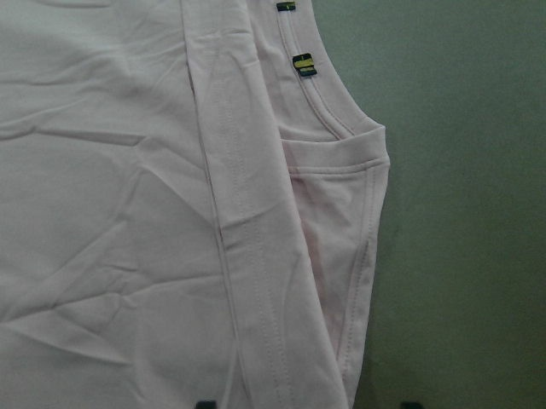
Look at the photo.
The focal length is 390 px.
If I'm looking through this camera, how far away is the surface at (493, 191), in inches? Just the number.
8
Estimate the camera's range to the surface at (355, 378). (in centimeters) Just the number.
19
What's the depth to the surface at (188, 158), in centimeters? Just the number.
23
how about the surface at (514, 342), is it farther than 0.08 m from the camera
Yes
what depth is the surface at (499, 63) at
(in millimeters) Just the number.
240
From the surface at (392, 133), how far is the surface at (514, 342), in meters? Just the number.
0.12
